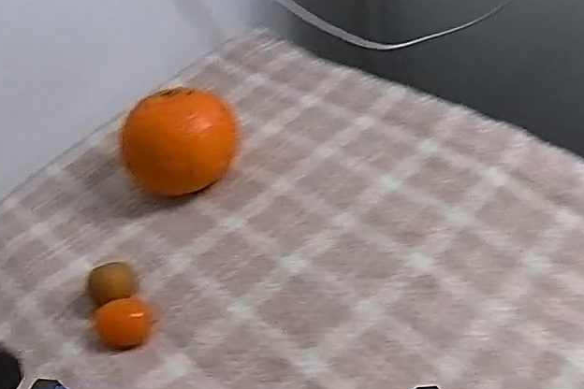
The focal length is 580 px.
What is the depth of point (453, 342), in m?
0.246
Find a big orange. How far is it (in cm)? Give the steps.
Location: (178, 141)
Edge pixels: (120, 142), (236, 142)
Size in the image = 236 − 120 = 116 px
Real size ≈ 6.9 cm
Distance = focal length × real size / size in the image = 580 × 6.9 / 116 = 34.5 cm
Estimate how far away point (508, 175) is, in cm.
30.4
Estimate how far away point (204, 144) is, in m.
0.328
